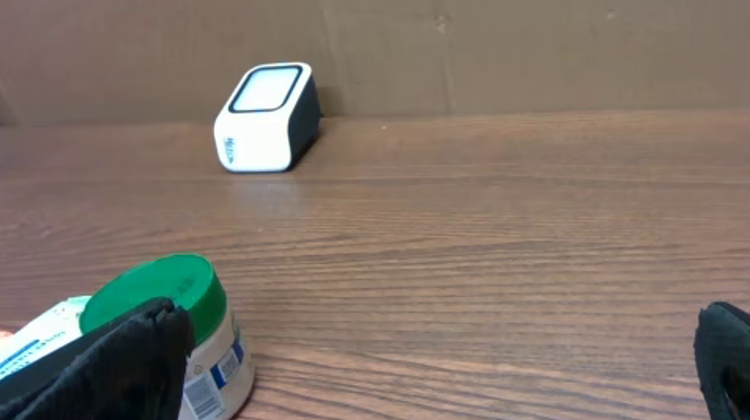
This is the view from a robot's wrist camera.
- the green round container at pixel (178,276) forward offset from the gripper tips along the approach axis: 0.149 m
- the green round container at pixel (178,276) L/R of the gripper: left
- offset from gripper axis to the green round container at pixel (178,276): left: 0.150 m, down: 0.112 m
